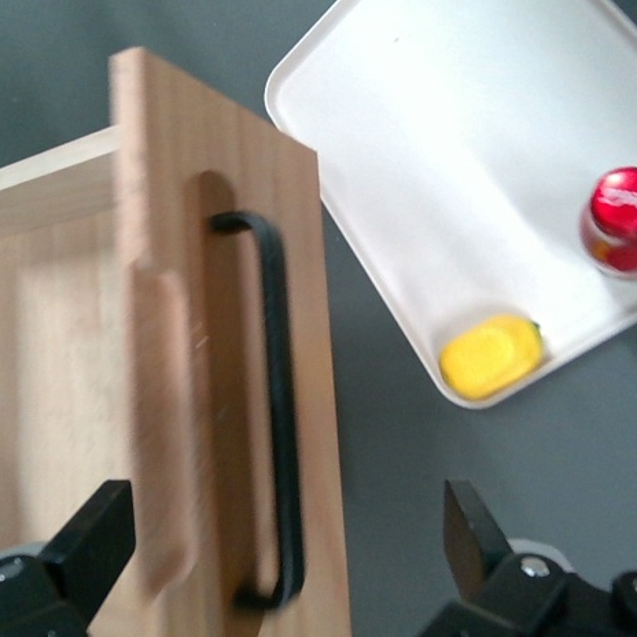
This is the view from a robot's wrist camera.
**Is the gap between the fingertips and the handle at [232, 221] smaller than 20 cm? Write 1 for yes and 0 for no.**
1

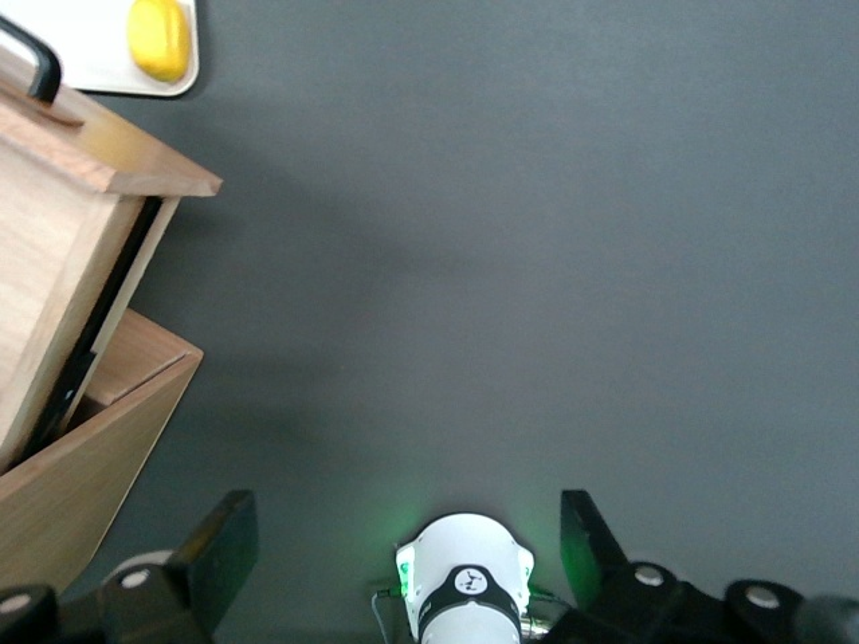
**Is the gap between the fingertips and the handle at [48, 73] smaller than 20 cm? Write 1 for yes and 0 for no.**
0

